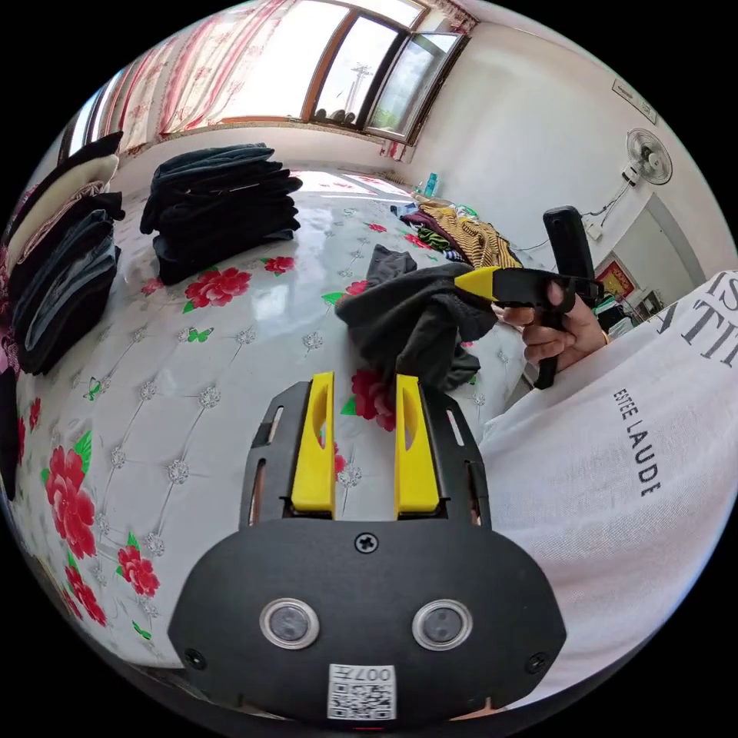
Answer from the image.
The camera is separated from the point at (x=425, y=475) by 7.0 cm.
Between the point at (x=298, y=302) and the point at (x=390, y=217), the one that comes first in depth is the point at (x=298, y=302).
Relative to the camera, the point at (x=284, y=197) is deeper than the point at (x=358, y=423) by 8.9 cm.
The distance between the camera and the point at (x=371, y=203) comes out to 100.0 cm.
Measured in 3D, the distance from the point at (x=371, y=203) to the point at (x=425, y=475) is 136.8 cm.
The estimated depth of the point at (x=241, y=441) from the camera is 26.7 cm.
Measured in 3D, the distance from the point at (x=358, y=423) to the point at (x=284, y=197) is 58.0 cm.
